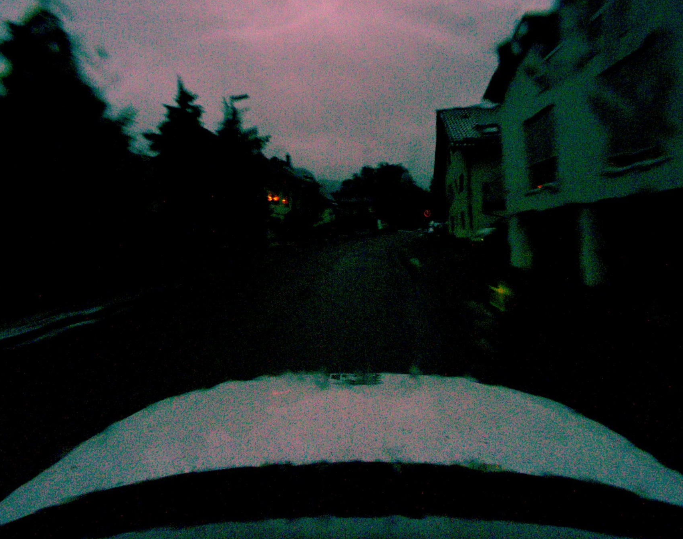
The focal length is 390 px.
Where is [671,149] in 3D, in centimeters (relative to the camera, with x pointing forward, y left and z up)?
(676, -598, 215)

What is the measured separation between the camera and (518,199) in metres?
12.8

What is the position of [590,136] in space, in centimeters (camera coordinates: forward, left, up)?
(892, -597, 315)

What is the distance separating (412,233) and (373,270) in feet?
68.2

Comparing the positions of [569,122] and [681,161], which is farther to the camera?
[569,122]

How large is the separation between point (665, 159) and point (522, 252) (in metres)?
6.27

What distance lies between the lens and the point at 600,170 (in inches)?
342

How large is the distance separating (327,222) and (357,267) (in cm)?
3447

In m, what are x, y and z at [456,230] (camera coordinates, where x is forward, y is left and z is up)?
(29.69, -8.91, 3.02)

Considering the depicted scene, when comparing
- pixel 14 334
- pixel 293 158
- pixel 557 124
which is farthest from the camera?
pixel 293 158

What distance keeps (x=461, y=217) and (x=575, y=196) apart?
17503mm

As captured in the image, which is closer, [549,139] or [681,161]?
[681,161]

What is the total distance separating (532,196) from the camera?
11851 mm

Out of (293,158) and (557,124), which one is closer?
(557,124)

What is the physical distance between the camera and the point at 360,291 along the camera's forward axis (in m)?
9.65

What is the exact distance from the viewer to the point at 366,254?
21.4 meters

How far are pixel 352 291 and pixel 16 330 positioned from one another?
6.19 meters

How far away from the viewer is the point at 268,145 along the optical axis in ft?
75.4

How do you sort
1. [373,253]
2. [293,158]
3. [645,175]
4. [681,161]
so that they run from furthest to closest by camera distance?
[293,158], [373,253], [645,175], [681,161]

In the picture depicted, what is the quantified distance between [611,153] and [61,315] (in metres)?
11.5

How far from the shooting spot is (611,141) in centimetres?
838

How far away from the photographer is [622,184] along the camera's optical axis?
8092 millimetres

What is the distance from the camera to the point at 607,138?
8445 millimetres
